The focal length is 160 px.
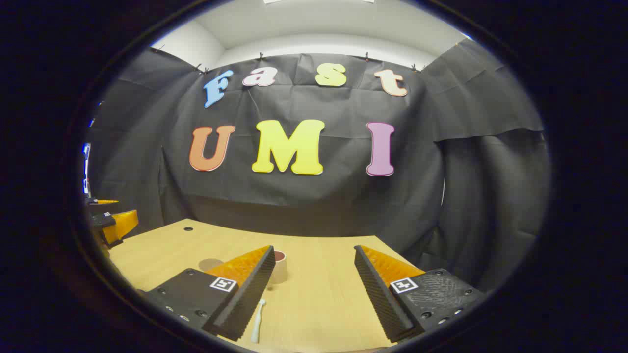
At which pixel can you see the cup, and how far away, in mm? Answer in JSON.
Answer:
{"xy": [279, 267], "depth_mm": 333}

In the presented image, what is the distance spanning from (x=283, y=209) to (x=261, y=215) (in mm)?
123

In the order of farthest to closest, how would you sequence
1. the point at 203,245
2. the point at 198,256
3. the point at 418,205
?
the point at 418,205, the point at 203,245, the point at 198,256

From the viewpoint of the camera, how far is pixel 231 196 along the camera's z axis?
726 mm

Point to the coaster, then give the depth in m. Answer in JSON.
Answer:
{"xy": [210, 264], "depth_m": 0.353}

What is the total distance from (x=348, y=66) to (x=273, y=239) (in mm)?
1295

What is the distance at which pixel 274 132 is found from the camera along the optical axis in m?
0.758

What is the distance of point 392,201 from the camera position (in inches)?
27.63

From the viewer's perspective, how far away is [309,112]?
76.6 cm

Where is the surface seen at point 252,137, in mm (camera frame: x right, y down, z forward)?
(-342, -264, 767)

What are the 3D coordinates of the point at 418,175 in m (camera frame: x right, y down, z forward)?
(0.536, -0.033, 0.697)

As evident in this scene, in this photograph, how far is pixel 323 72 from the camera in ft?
2.611

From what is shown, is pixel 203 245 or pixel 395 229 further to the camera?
pixel 395 229

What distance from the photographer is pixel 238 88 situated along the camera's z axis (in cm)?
78.3

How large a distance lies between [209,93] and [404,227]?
1.604 m

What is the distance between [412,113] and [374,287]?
0.996 meters

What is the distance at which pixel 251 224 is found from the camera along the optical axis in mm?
732

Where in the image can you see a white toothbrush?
(257,321)

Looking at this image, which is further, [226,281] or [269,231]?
[269,231]

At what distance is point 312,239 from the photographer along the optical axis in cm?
68.1
